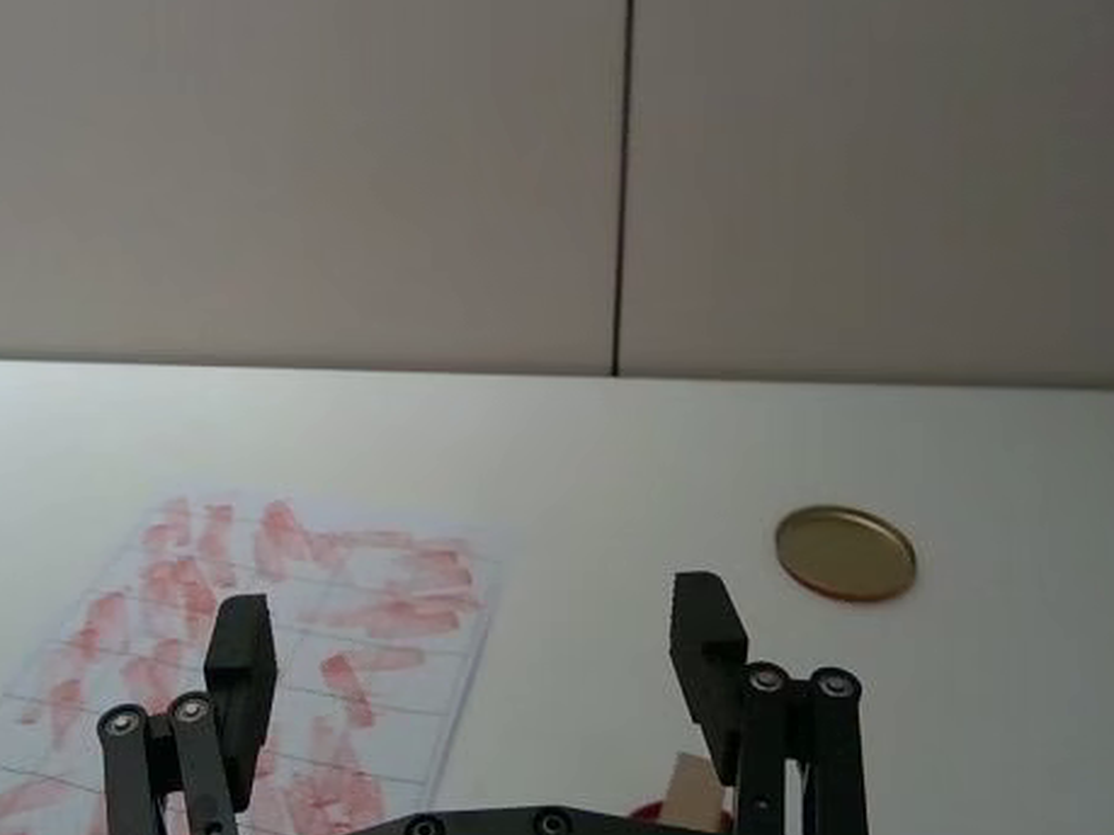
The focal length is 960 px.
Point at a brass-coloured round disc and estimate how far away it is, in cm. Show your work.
Pixel: (845, 554)
Edge pixels: (776, 543), (915, 563)
Apparent size = √((915 − 776)² + (563 − 543)²) = 140 px
True size ≈ 6.5 cm
Depth = focal length × true size / apparent size = 960 × 6.5 / 140 = 44.6 cm
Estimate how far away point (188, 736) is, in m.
0.147
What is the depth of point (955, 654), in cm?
41.8
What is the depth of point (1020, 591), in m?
0.446
